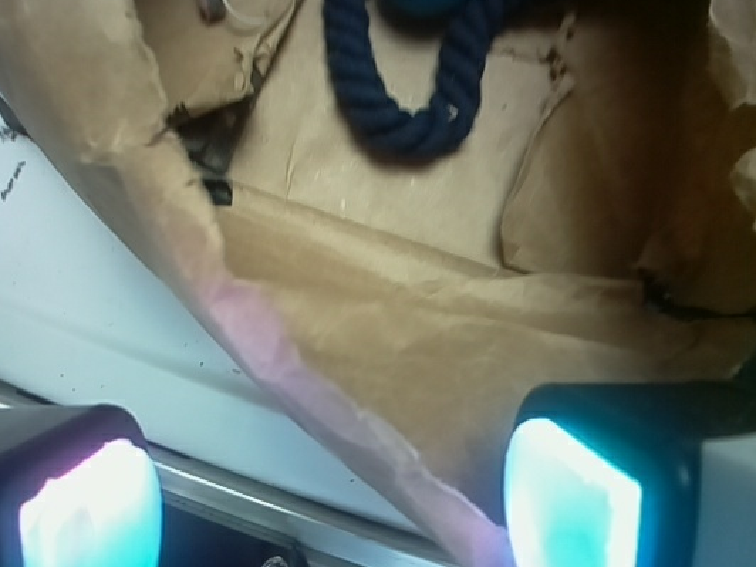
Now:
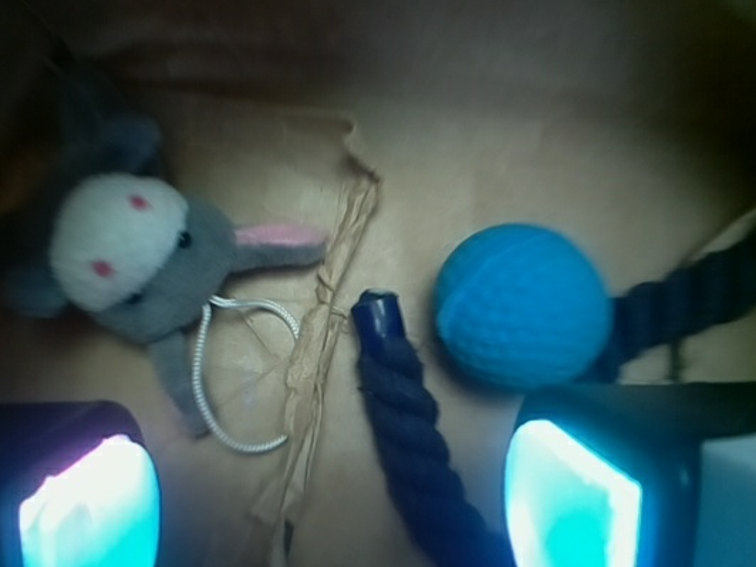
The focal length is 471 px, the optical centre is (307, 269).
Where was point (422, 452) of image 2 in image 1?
[350, 29]
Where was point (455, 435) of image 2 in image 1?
[379, 46]
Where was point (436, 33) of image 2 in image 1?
out of view
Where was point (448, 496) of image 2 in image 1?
[361, 56]
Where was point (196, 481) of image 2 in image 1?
[206, 45]
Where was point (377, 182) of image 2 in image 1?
out of view
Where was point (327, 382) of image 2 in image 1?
[301, 3]
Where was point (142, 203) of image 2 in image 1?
out of view
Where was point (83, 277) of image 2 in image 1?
out of view
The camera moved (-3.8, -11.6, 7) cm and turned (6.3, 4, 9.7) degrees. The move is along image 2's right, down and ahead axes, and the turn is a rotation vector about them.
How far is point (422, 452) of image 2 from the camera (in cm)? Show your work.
In image 1: (350, 29)
Lens distortion: small
With the camera's turn undone = (350, 29) rotated by (-6.3, -4, -9.7) degrees = (281, 90)
Shift in y = 90 - 452 = -362 px
Pixels from centre = 90 - 269 = -179 px
Depth = (focal length * move down - pixels from centre * move ahead) / shift = (471 * (-11.6) - (-179) * 7) / (-362) = (-5463.6 - (-1253)) / (-362) = -4210.6 / (-362) = 11.6 cm
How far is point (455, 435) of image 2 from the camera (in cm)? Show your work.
In image 1: (379, 46)
Lens distortion: small
With the camera's turn undone = (379, 46) rotated by (-6.3, -4, -9.7) degrees = (311, 102)
Shift in y = 102 - 435 = -333 px
Pixels from centre = 102 - 269 = -167 px
Depth = (focal length * move down - pixels from centre * move ahead) / shift = (471 * (-11.6) - (-167) * 7) / (-333) = (-5463.6 - (-1169)) / (-333) = -4294.6 / (-333) = 12.9 cm
